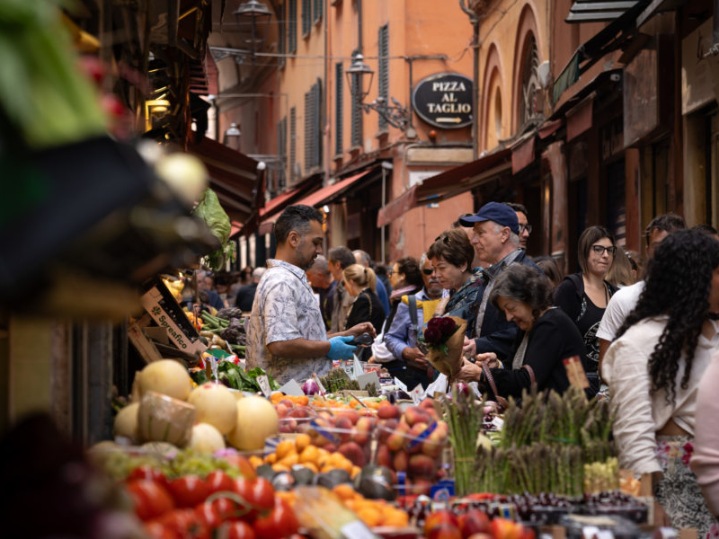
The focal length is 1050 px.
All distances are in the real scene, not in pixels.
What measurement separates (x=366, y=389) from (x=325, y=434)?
325 cm

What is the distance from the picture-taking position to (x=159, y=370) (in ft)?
12.7

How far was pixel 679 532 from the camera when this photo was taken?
3.79 metres

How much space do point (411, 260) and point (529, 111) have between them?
24.5 feet

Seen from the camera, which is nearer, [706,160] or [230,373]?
[230,373]

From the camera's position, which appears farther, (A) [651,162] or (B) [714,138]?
(A) [651,162]

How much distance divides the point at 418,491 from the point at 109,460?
4.07 feet

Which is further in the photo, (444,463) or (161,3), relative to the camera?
(161,3)

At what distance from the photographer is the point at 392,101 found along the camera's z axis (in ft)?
76.5

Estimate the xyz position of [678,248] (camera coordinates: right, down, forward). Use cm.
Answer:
(132, -9, 435)

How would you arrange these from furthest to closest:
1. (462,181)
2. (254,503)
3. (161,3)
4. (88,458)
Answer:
(462,181)
(161,3)
(254,503)
(88,458)

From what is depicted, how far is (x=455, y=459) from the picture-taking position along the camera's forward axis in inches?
156

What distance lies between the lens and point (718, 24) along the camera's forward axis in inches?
375

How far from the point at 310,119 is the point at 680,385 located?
30989 mm

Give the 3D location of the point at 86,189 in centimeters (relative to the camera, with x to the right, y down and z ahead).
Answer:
(-46, -14, 179)

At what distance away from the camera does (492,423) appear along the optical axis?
5.44 meters

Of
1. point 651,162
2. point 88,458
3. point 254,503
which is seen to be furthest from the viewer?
point 651,162

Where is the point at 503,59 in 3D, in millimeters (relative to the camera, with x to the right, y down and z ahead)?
(2694, -3919, 19653)

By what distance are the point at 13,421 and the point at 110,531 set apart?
48.3 inches

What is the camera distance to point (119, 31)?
371cm

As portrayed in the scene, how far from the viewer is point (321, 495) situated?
3.20 meters

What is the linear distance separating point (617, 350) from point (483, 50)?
58.3 feet

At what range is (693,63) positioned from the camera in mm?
10767
